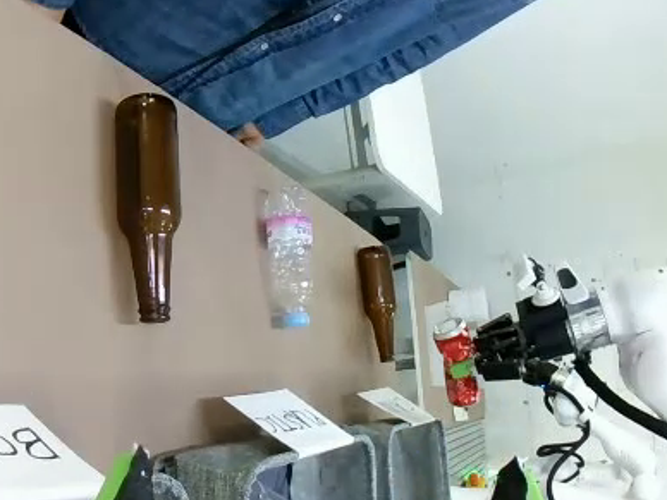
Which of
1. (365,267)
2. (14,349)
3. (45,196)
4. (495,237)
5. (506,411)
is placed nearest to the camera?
(14,349)

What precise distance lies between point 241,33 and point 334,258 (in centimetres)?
39.5

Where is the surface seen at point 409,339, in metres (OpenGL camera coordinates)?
(0.265, -0.303, -2.118)

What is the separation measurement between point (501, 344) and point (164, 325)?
479 mm

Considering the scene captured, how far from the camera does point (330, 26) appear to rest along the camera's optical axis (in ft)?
2.132

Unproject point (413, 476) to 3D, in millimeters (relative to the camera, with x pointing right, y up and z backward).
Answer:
(140, -378, -997)

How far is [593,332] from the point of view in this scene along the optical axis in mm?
791

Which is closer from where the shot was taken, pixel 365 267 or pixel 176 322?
pixel 176 322

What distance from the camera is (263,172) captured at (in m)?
0.780

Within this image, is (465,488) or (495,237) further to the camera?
(495,237)

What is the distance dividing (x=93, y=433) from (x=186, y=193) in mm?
267

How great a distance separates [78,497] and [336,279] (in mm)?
652

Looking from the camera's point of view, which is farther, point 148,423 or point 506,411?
point 506,411

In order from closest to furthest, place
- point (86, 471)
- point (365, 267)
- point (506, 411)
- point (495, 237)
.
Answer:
point (86, 471), point (365, 267), point (506, 411), point (495, 237)

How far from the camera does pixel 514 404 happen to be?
3.425 meters

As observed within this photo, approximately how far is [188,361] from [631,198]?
12.200 ft

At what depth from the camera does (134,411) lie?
1.588 ft

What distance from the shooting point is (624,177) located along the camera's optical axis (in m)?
3.688

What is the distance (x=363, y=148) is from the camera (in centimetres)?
144.6

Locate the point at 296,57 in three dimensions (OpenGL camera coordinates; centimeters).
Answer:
(-3.9, 21.8, -68.1)

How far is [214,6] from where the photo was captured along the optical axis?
0.617 meters

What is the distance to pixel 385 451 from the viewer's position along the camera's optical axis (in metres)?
0.745

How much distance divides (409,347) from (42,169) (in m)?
1.788
